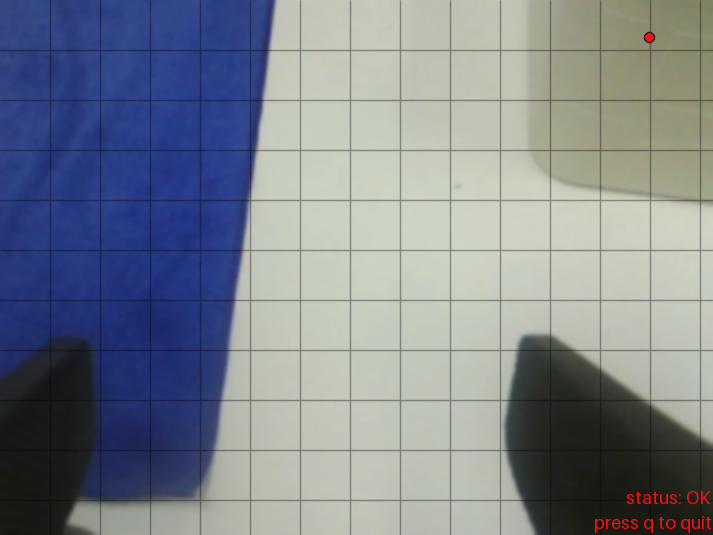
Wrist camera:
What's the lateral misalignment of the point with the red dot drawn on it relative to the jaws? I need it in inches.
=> right: 6.9 inches
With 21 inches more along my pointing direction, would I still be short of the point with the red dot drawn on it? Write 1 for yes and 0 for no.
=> 0
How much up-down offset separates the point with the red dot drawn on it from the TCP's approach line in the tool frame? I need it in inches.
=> up: 0.7 inches
